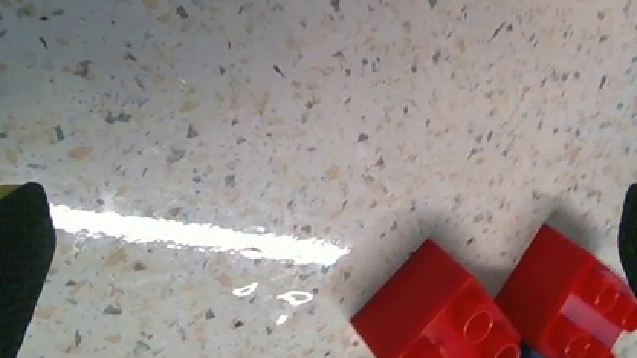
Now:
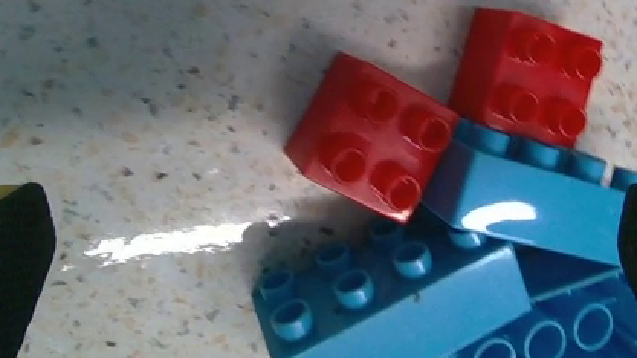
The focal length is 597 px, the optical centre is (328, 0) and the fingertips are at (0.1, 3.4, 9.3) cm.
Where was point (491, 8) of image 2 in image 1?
[554, 228]
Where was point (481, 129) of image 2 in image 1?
[537, 357]
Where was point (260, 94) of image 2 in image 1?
[352, 263]
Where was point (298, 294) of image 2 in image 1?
out of view
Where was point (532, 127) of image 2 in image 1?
out of view
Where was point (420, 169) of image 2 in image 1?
out of view
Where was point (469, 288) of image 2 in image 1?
out of view
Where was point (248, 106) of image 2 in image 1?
[337, 272]
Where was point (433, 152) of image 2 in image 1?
out of view
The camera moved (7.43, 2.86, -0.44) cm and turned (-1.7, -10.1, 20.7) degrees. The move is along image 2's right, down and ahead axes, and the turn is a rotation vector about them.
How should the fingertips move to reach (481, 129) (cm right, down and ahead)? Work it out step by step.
Same point in image 1: (537, 357)
Lens distortion: small
Corrected for the turn = (537, 357) rotated by (1.7, 10.1, -20.7) degrees = (782, 244)
Shift in x = 782 - 481 = 301 px
Pixels from centre = 782 - 328 = 454 px
Depth = (focal length × move right - pixels from centre × move ahead) / shift = (597 × 7.43 - 454 × (-0.44)) / 301 = (4435.71 - (-199.76)) / 301 = 4635.47 / 301 = 15.4 cm
Right of the camera = (x - centre x) × depth / focal length = (481 - 328) × 15.4 / 597 = 3.9 cm
Down from the camera = (y - centre y) × depth / focal length = (129 - 0) × 15.4 / 597 = 3.3 cm
From the fingertips = (right, down, depth) - fingertips = (3.9, 3.3, 15.4) - (0.1, 3.4, 9.3) = (3.8, -0.1, 6.1) cm
Between the fingers? no
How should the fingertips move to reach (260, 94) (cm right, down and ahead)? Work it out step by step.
Same point in image 1: (352, 263)
Lens distortion: small
Corrected for the turn = (352, 263) rotated by (1.7, 10.1, -20.7) degrees = (548, 207)
Shift in x = 548 - 260 = 288 px
Pixels from centre = 548 - 328 = 220 px
Depth = (focal length × move right - pixels from centre × move ahead) / shift = (597 × 7.43 - 220 × (-0.44)) / 288 = (4435.71 - (-96.8)) / 288 = 4532.51 / 288 = 15.7 cm
Right of the camera = (x - centre x) × depth / focal length = (260 - 328) × 15.7 / 597 = -1.8 cm
Down from the camera = (y - centre y) × depth / focal length = (94 - 0) × 15.7 / 597 = 2.5 cm
From the fingertips = (right, down, depth) - fingertips = (-1.8, 2.5, 15.7) - (0.1, 3.4, 9.3) = (-1.9, -0.9, 6.4) cm
Between the fingers? no
